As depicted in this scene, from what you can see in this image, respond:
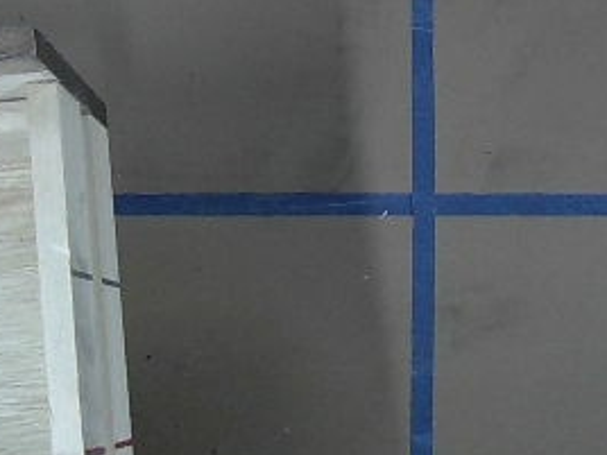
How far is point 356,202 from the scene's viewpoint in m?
0.462

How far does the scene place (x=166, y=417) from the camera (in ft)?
1.520

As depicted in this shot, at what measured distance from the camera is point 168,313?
465mm

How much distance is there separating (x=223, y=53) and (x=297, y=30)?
3.4 centimetres

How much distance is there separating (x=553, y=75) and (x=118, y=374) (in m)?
0.235

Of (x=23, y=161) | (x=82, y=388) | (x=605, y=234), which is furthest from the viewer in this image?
(x=605, y=234)

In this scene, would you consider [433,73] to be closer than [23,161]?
No

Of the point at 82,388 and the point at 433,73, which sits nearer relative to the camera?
the point at 82,388

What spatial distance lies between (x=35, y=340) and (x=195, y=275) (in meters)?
0.123

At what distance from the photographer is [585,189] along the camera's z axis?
457 mm

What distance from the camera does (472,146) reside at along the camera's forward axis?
1.510 ft

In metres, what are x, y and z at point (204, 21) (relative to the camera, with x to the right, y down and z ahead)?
(-0.043, -0.090, 0.468)

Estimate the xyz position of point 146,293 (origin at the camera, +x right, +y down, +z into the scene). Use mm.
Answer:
(-69, 29, 466)

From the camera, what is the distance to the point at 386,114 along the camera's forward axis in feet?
1.518

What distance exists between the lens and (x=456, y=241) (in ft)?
1.506

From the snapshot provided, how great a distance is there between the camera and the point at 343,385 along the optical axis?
46.0 cm

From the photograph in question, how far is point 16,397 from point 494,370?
20.8cm

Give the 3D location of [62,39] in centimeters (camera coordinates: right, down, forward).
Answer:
(-10.5, -8.2, 47.2)

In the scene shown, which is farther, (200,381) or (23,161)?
(200,381)

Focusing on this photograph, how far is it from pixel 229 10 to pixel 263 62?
0.027 meters

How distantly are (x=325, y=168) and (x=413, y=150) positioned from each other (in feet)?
0.130

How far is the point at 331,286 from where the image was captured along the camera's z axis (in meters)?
0.461

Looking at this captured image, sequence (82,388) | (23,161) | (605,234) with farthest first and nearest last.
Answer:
(605,234), (23,161), (82,388)
